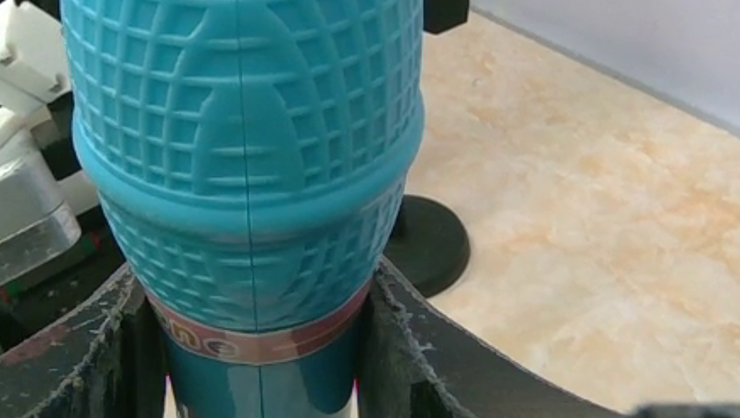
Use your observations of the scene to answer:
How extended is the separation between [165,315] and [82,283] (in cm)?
10.8

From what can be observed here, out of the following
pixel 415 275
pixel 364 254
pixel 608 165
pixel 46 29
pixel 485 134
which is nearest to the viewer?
pixel 364 254

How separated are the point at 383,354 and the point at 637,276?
0.478m

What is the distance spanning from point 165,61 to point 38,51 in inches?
3.56

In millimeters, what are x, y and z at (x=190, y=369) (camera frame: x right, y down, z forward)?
(-28, 25, 112)

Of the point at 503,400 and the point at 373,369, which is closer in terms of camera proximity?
the point at 503,400

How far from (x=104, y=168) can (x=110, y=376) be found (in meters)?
0.025

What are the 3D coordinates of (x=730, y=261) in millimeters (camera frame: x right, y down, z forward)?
(252, 36, 549)

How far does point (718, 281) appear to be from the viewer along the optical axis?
21.10 inches

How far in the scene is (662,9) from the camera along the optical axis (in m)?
0.703

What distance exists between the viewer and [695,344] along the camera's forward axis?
0.499 meters

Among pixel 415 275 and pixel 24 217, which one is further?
pixel 415 275

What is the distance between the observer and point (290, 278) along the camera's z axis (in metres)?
0.092

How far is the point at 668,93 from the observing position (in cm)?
73.7

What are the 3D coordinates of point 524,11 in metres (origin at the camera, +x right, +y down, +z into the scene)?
(0.176, -0.230, 0.859)

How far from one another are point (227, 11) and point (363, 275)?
0.157 feet

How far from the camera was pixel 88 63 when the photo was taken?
7.6 cm

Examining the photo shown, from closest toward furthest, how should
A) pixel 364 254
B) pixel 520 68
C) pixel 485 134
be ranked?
pixel 364 254 → pixel 485 134 → pixel 520 68

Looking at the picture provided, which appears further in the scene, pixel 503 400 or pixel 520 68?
pixel 520 68

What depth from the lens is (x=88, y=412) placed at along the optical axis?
0.076 m

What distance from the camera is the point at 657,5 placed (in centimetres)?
70.6

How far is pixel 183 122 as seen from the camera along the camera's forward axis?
0.247 feet

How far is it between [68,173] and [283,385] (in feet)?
0.258
